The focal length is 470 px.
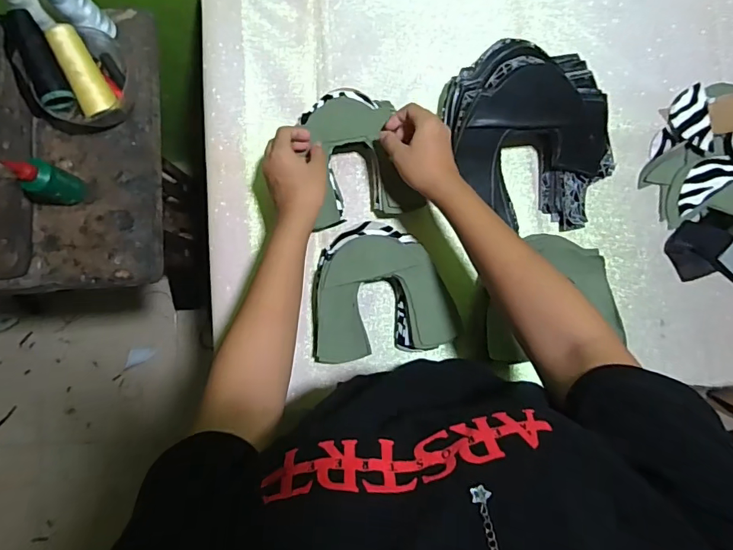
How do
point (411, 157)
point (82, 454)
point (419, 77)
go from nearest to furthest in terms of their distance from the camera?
point (411, 157), point (419, 77), point (82, 454)

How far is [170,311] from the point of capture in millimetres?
1373

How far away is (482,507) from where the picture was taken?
0.22m

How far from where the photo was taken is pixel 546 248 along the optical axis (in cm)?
55.7

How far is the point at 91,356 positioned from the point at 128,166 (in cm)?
93.9

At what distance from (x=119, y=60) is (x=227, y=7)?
163 millimetres

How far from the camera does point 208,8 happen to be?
0.65 metres

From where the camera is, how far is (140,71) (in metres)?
0.66

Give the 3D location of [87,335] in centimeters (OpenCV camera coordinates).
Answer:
(-81.0, 17.6, 136.2)

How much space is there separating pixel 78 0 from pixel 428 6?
1.465 feet

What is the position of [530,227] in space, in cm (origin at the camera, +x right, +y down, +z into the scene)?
(21.4, -6.2, 61.4)

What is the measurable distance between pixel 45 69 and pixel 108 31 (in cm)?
10.6

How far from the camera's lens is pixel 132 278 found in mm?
627

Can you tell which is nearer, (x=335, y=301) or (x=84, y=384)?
(x=335, y=301)

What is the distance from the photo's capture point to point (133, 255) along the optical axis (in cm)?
62.9

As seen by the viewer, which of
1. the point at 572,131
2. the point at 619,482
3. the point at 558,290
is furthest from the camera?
the point at 572,131

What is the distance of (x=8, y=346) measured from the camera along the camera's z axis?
1356 mm

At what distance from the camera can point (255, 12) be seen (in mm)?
643

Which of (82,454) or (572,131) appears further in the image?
(82,454)

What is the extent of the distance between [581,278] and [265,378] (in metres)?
0.38

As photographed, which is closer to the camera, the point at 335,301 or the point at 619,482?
the point at 619,482

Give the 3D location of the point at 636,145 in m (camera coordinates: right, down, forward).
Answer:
(0.351, -0.169, 0.612)

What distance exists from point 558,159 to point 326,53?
1.115 feet
